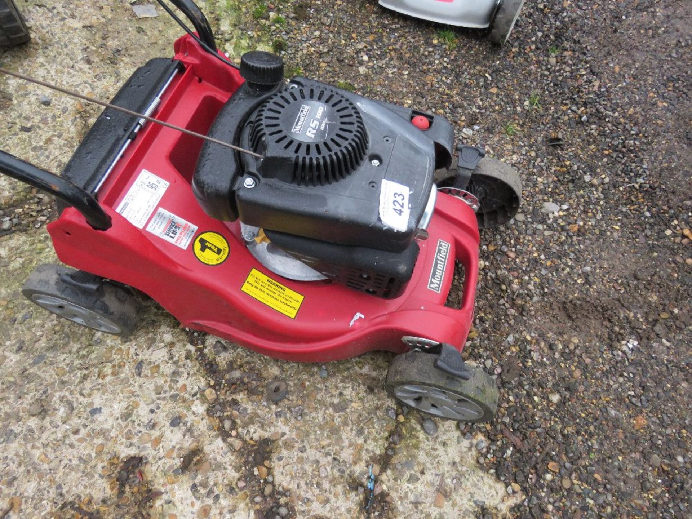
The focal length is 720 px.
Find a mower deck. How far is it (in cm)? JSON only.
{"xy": [231, 268], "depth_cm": 110.2}
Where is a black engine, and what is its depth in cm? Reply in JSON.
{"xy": [326, 174], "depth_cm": 94.5}
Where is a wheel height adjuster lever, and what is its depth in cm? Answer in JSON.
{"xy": [452, 363], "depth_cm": 106.2}
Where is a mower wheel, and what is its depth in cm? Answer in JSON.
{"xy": [82, 300], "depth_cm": 114.3}
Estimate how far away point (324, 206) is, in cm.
93.9
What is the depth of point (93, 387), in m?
1.23
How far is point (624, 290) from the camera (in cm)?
140.3
